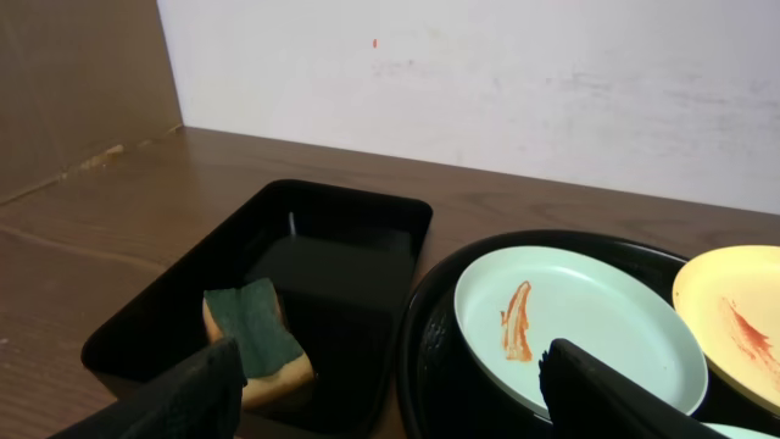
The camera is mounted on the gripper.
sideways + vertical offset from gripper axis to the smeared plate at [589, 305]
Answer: It's 7.0 inches to the right and 6.1 inches down.
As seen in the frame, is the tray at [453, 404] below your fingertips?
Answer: Yes.
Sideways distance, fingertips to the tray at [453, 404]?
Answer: My estimate is 1.6 inches to the right.
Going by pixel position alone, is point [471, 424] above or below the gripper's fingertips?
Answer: Point [471, 424] appears below the gripper's fingertips in the image.
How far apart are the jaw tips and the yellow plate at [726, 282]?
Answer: Distance is 16.3 inches.
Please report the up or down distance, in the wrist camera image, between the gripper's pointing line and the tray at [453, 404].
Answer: Move 6.2 inches down.
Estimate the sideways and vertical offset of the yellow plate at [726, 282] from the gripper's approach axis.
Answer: The alignment correction needed for the yellow plate at [726, 282] in the tool frame is 12.3 inches to the right and 5.6 inches down.
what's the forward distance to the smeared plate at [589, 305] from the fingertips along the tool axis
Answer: 8.6 inches in the pointing direction.
